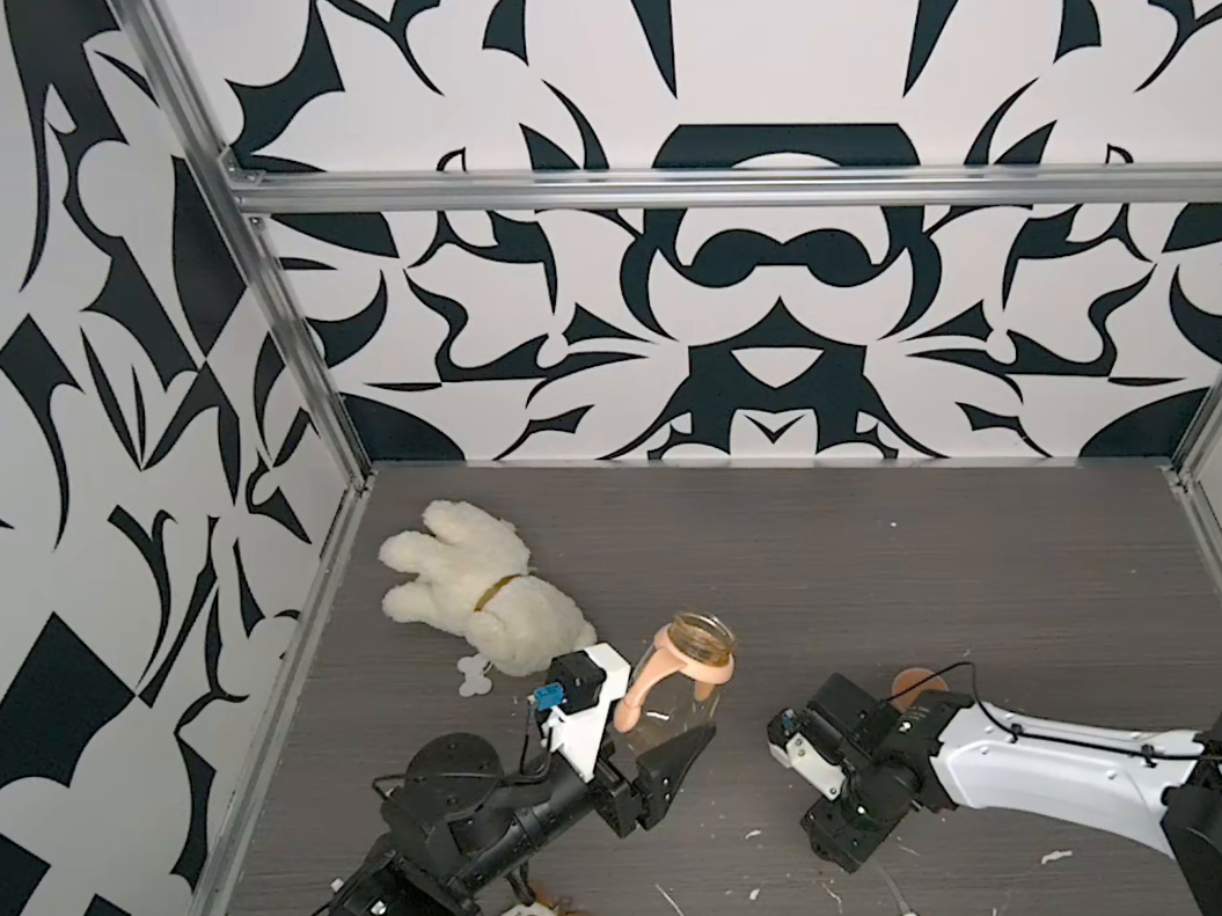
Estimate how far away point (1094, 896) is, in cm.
86.4
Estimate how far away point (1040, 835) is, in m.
0.903
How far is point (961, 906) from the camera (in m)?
0.856
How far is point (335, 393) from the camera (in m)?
1.161
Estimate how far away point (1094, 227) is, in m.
1.010
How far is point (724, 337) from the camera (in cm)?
111.0
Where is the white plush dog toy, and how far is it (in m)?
(474, 580), 0.980 m
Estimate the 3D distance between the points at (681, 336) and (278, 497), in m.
0.538
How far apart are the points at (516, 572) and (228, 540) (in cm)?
31.8
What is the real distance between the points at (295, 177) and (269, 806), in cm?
68.6
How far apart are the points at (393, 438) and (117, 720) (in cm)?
54.8
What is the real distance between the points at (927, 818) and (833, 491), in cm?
50.5
